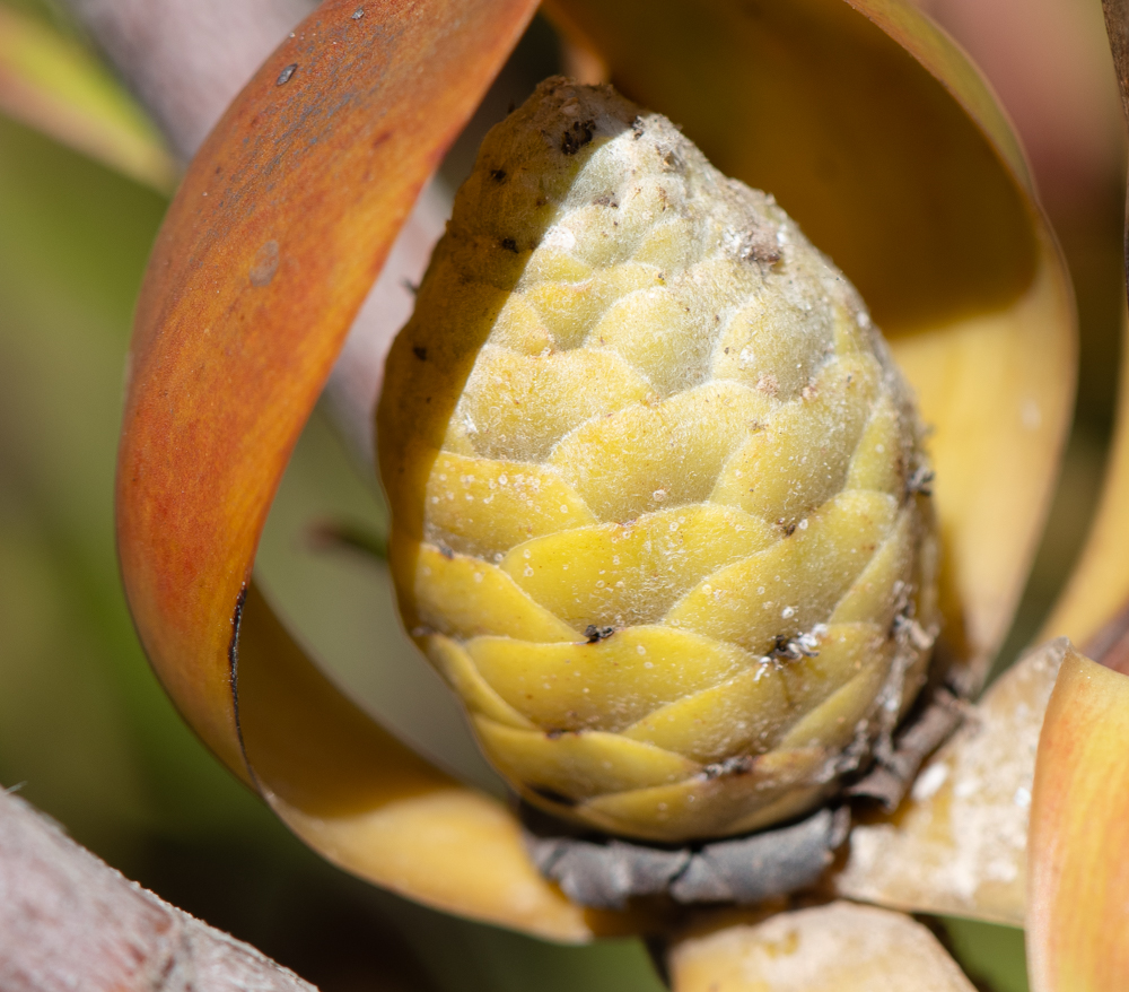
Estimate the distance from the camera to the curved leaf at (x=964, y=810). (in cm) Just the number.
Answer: 7.8
